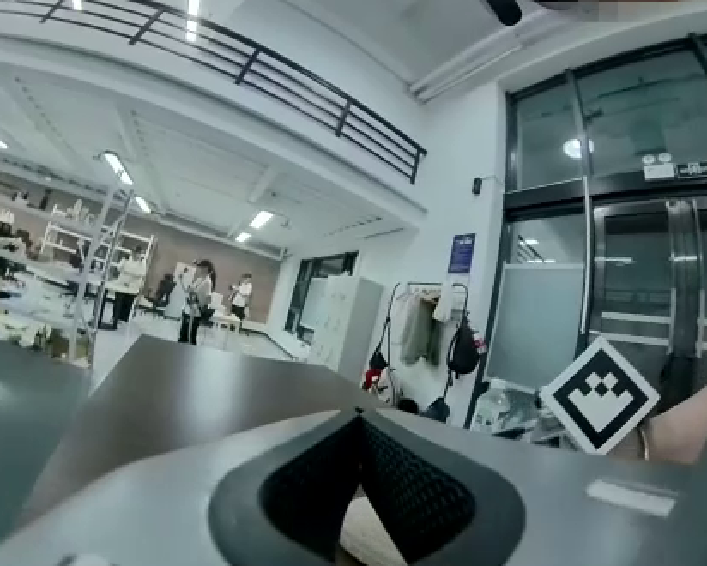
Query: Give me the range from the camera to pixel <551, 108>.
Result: 2.49 m
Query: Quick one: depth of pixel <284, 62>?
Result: 2.51 m
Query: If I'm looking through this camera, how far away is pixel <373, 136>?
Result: 3.31 m
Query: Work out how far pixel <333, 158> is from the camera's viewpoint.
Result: 2.76 m
